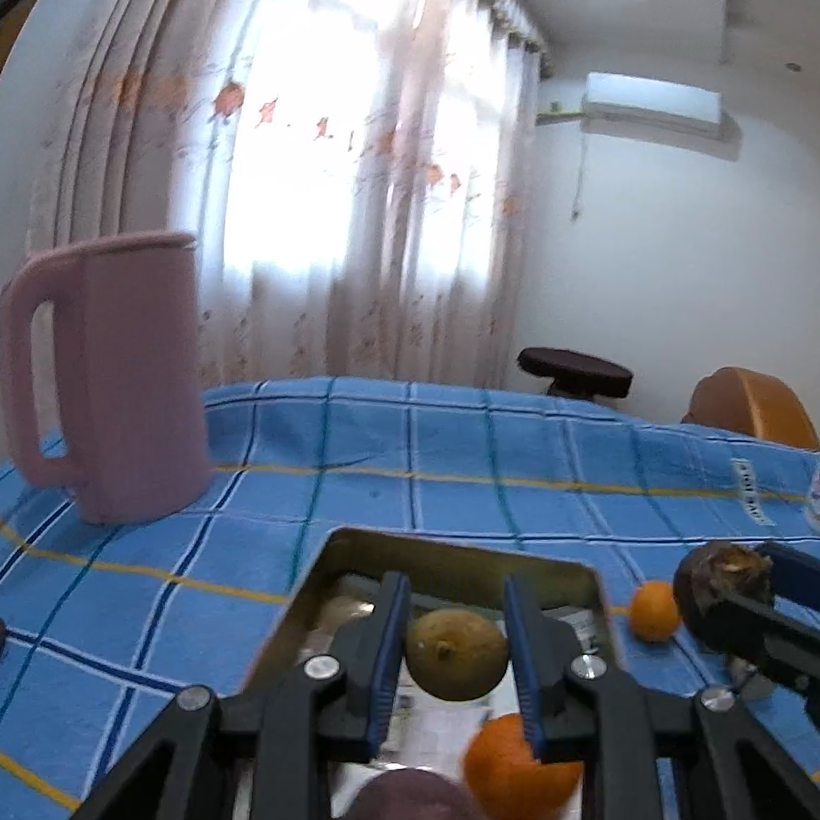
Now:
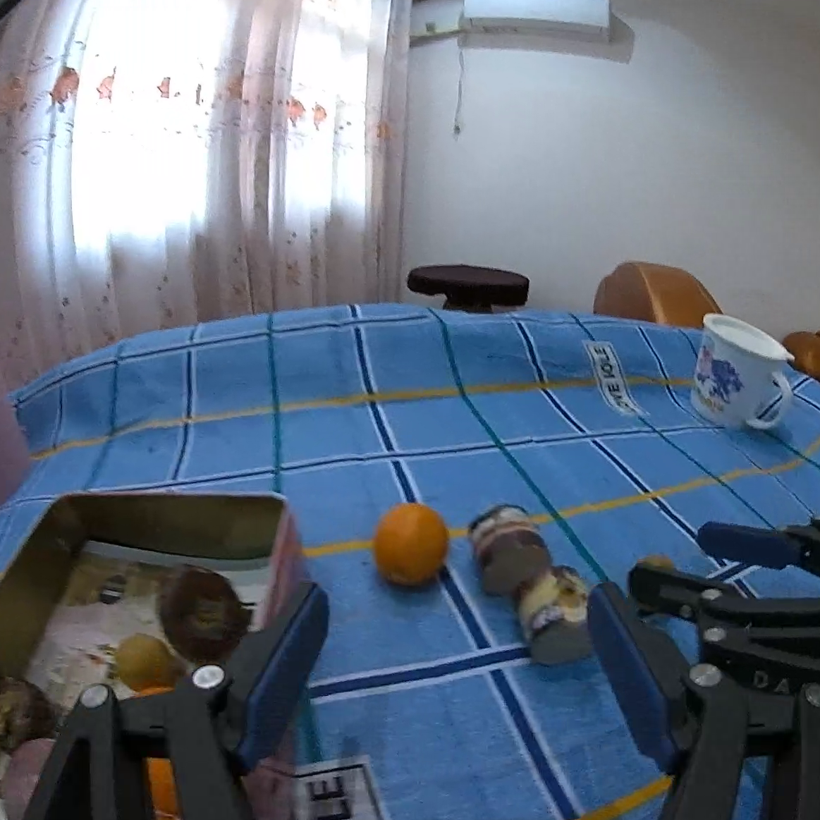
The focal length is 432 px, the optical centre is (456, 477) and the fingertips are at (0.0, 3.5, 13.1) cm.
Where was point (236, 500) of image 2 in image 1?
[550, 565]
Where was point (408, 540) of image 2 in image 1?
[664, 609]
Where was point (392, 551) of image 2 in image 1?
[648, 617]
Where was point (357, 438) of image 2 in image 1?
[574, 519]
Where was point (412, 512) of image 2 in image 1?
[660, 589]
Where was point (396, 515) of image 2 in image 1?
[647, 590]
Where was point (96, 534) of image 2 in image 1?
[358, 568]
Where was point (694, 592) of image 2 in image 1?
out of view
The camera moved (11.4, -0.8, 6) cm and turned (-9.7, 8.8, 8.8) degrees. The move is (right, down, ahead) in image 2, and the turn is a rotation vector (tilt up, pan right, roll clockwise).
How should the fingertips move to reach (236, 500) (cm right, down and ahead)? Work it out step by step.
Same point in image 1: (550, 565)
Lens distortion: too large to triangulate
Depth ≈ 17.2 cm
Right of the camera ≈ -9.6 cm
Down from the camera ≈ 1.0 cm
From the fingertips = (right, down, depth) − fingertips = (-9.6, 1.0, 17.2) − (0.0, 3.5, 13.1) = (-9.6, -2.5, 4.1) cm
Between the fingers? no
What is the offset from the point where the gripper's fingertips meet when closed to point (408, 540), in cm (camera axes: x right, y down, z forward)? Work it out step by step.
Same point in image 1: (664, 609)
Lens distortion: too large to triangulate
Depth ≈ 19.0 cm
Right of the camera = (x − centre x) × depth / focal length = (408 − 456) × 19.0 / 432 = -2.1 cm
Down from the camera = (y − centre y) × depth / focal length = (540 − 477) × 19.0 / 432 = 2.8 cm
From the fingertips = (right, down, depth) − fingertips = (-2.1, 2.8, 19.0) − (0.0, 3.5, 13.1) = (-2.1, -0.7, 5.9) cm
Between the fingers? no
